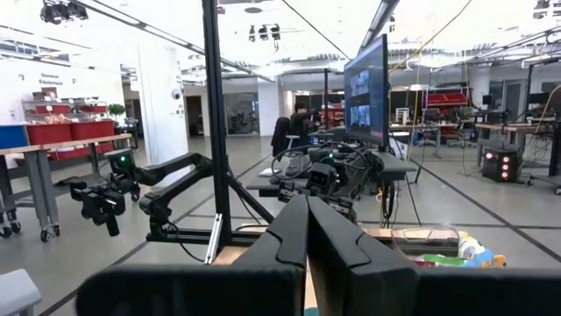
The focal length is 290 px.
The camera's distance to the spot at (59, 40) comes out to four hundred fifty-five centimetres.
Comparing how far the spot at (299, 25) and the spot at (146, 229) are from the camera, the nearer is the spot at (146, 229).
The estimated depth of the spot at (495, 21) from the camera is four hundred seventy-three centimetres.
